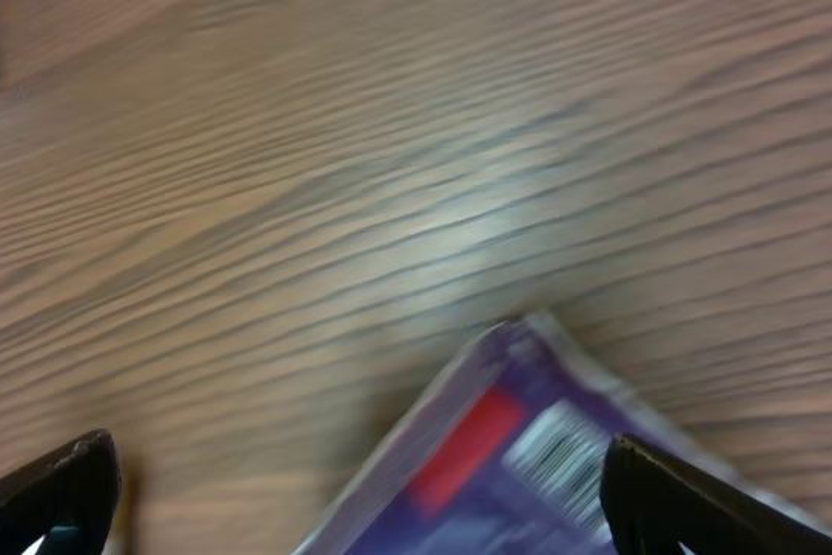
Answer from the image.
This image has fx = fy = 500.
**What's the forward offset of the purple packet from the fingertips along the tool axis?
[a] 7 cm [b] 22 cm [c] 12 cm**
a

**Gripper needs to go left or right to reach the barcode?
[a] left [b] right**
b

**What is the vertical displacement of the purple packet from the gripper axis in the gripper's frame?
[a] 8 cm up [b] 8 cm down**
b

